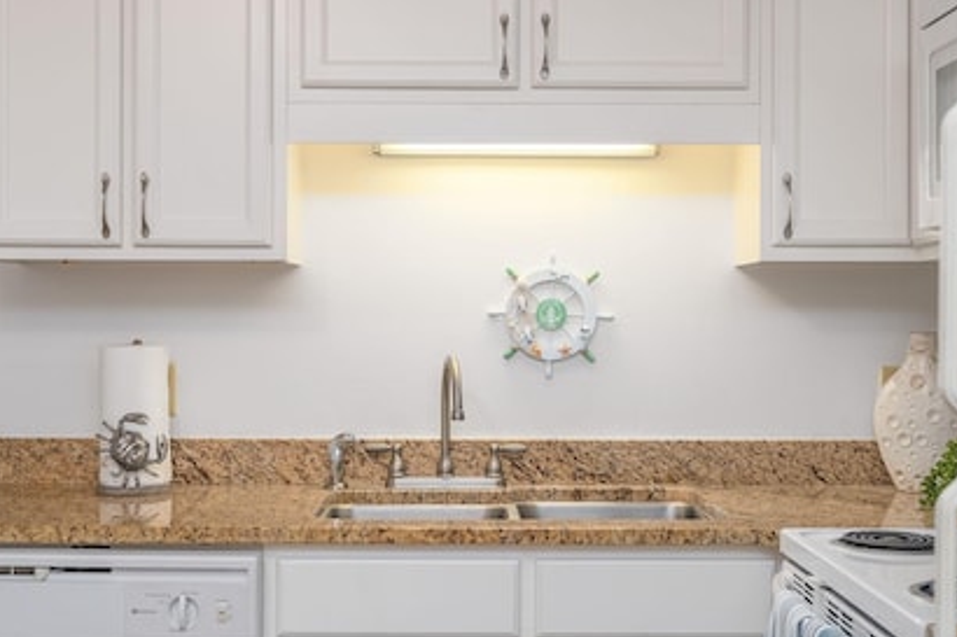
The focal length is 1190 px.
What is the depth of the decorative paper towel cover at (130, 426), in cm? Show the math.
Endpoints: (134, 340), (137, 493)
True size ≈ 33.9 cm
Size in pixels = sqrt((137 - 134)^2 + (493 - 340)^2) = 153 px
Depth = focal length * true size / size in pixels = 1190 * 33.9 / 153 = 263.7 cm
